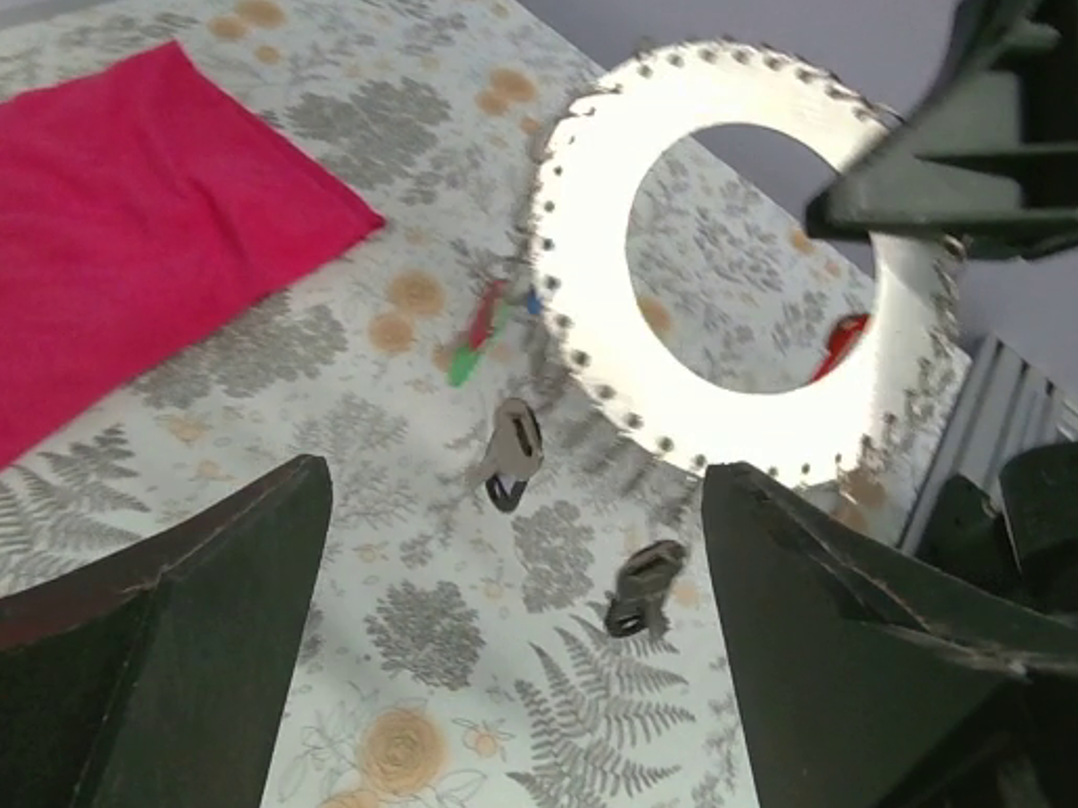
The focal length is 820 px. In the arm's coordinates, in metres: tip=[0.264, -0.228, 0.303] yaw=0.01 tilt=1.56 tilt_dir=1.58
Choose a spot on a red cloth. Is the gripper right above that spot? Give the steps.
Red cloth: pixel (59, 237)
Going straight down, the gripper lands at: (294, 803)
Offset right in the image: about -0.184 m
Offset up in the image: about 0.273 m
Image right, in the arm's axes = (cos(yaw), sin(yaw)) = (cos(0.01), sin(0.01)) = (1.000, 0.010)
Image up, in the arm's axes = (-sin(yaw), cos(yaw)) = (-0.010, 1.000)
Move = offset right * image right + offset up * image up = -0.184 * (1.000, 0.010) + 0.273 * (-0.010, 1.000) = (-0.187, 0.271) m
Goal = tip + move = (0.264, -0.228) + (-0.187, 0.271) = (0.077, 0.043) m
Distance to move = sqrt((-0.187)^2 + 0.271^2) = 0.329 m
Lined up (within 0.02 m)? 0.329 >= 0.02, so no
